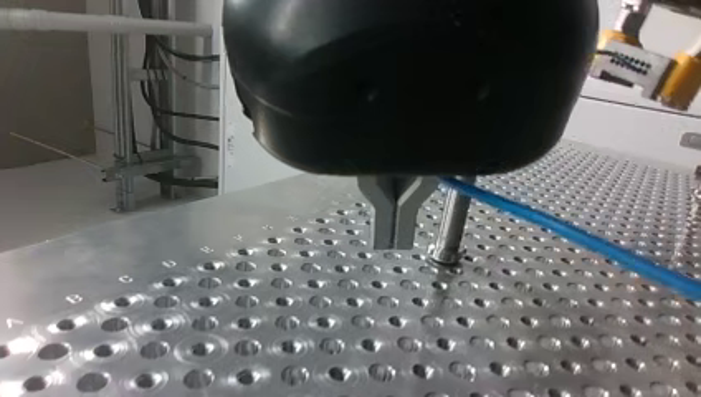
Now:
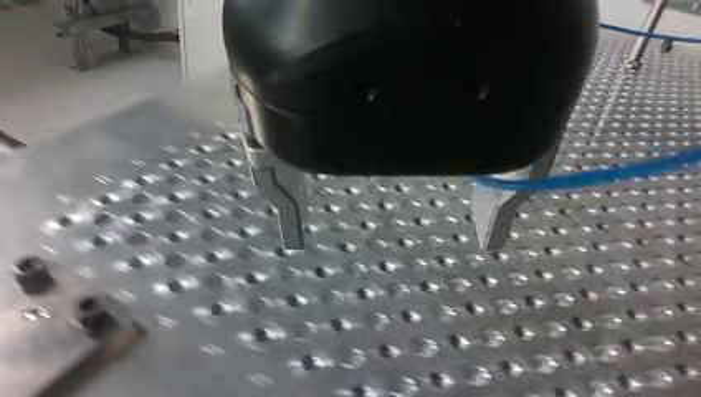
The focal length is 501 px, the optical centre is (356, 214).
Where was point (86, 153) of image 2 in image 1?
[64, 266]
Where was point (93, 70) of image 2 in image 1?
[132, 211]
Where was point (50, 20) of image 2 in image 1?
[98, 168]
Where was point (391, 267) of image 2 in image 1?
out of view
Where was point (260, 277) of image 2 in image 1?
out of view
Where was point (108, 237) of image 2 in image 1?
[53, 378]
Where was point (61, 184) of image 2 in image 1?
[17, 302]
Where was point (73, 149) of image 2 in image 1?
[49, 261]
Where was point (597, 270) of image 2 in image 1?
out of view
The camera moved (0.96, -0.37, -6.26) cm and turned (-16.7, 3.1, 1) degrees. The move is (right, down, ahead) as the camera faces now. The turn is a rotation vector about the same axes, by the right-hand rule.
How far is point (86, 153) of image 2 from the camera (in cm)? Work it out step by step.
Same point in image 1: (64, 266)
Lens distortion: small
Without the rotation = (64, 266) rotated by (16.7, -3.1, -1) degrees = (23, 124)
Parallax in x = 23 − 86 = -63 px
Pixels from centre = 23 − 356 = -333 px
Depth = (focal length × move right − pixels from centre × move ahead) / parallax = (501 × 0.96 − (-333) × (-6.26)) / (-63) = (480.96 − 2084.58) / (-63) = -1603.62 / (-63) = 25.5 cm
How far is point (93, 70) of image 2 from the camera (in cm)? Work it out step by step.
Same point in image 1: (132, 211)
Lens distortion: small
Without the rotation = (132, 211) rotated by (16.7, -3.1, -1) degrees = (86, 63)
Parallax in x = 86 − 93 = -7 px, too small to triangulate
Depth by eye ≈ 181.2 cm
